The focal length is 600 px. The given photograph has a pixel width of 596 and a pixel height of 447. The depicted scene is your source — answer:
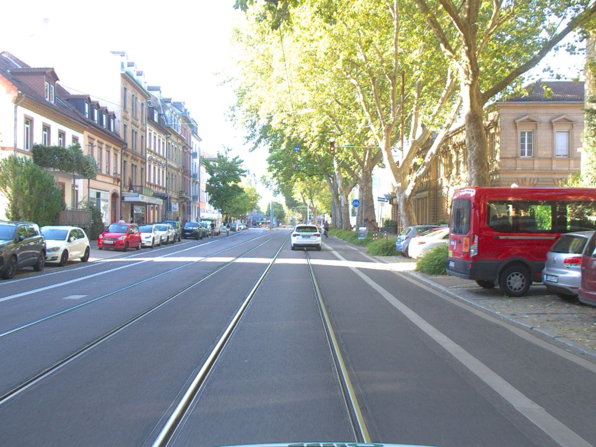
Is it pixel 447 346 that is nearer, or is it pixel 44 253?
pixel 447 346

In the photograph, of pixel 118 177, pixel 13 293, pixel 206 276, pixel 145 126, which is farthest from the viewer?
pixel 145 126

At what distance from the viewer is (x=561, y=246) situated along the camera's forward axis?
506 inches

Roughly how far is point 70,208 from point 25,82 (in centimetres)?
868

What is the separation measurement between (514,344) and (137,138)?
58093 mm

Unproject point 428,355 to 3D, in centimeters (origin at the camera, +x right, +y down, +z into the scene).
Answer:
(155, 151, 717)

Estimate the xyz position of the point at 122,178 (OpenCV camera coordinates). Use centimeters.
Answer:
(-1637, -404, 5631)

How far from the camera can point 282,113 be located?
44.9 meters

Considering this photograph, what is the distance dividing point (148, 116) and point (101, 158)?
64.1 feet

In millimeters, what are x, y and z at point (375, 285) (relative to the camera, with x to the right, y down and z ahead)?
(2007, 1535, 15608)

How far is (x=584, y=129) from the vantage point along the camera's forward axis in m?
25.2

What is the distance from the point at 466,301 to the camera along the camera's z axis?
13.4 m

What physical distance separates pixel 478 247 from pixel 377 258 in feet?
47.1

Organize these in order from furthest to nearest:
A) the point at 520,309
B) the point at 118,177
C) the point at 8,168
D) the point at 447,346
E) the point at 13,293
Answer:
the point at 118,177, the point at 8,168, the point at 13,293, the point at 520,309, the point at 447,346

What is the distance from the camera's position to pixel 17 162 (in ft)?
108

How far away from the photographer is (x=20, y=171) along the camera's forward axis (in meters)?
32.5

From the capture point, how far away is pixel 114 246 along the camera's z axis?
33.7 metres

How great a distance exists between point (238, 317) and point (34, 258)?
1320cm

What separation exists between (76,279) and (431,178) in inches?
2216

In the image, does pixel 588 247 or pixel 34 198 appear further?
pixel 34 198

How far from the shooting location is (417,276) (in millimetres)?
19556

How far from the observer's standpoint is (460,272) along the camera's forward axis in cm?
1464

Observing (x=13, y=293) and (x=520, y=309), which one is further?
(x=13, y=293)
